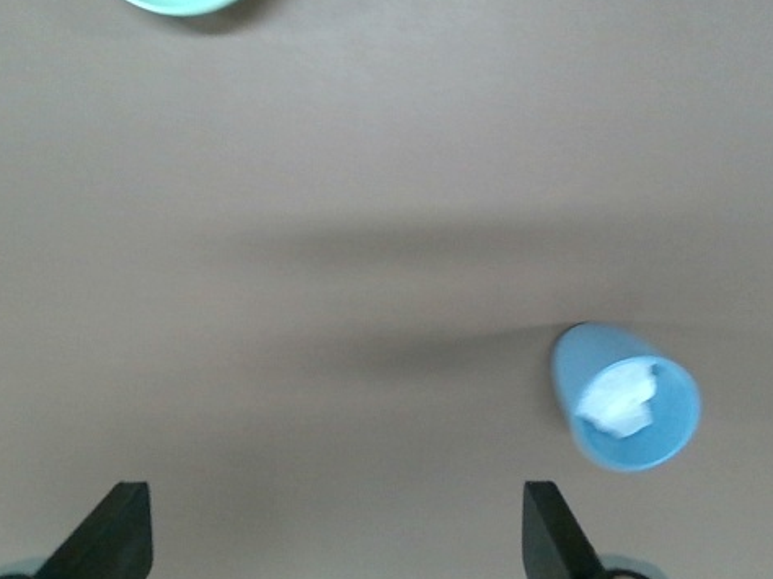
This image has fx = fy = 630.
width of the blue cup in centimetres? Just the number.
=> 8
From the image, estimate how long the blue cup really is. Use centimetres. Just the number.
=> 11
